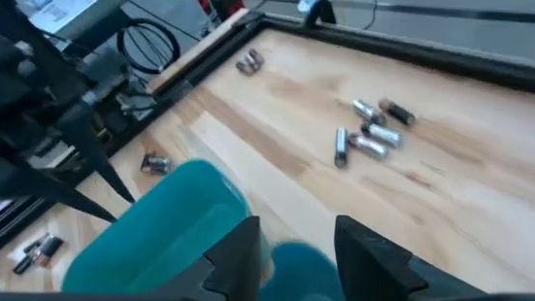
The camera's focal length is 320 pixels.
- By how much should the gripper move forward to bring its tips level with the teal bin at (x=191, y=209)? A rough figure will do.
- Approximately 10 inches
- Relative to my gripper, is the teal bin at (x=191, y=209) on the left or the right?
- Left
